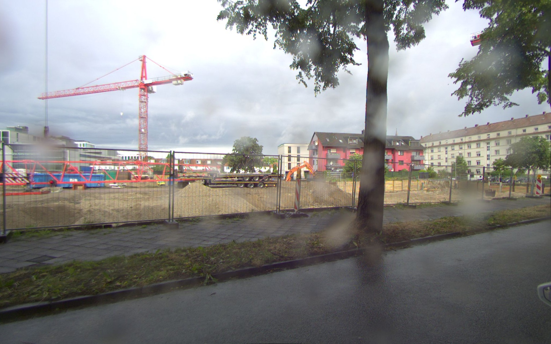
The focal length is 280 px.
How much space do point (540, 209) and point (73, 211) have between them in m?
24.2

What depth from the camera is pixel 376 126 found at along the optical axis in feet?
22.0

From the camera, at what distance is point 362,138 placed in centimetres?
685

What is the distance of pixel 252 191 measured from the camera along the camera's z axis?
115 feet

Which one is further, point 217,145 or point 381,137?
point 217,145

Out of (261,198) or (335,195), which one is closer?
(261,198)

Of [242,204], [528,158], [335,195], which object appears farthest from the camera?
[528,158]

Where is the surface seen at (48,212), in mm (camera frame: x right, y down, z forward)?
(-13056, 2122, 16088)

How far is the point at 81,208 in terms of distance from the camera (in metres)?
18.1

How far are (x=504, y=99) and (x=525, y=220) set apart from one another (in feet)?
30.2

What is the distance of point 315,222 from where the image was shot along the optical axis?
826 centimetres

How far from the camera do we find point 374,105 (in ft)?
22.2

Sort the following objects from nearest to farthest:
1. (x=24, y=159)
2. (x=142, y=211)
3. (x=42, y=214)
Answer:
(x=42, y=214) → (x=142, y=211) → (x=24, y=159)

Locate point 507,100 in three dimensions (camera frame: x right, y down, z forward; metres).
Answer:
(12.85, -3.96, 15.81)

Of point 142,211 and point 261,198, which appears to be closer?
point 142,211

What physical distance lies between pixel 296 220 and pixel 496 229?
19.5ft

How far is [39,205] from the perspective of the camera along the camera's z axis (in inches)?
631

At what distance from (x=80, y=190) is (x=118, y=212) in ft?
31.0

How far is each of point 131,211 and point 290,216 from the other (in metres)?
13.8

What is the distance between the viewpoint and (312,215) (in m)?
9.28

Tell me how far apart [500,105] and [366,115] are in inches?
567

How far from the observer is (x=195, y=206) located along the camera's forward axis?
1923 centimetres

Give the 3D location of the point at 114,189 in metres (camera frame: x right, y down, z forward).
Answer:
(-16.32, 1.44, 28.36)
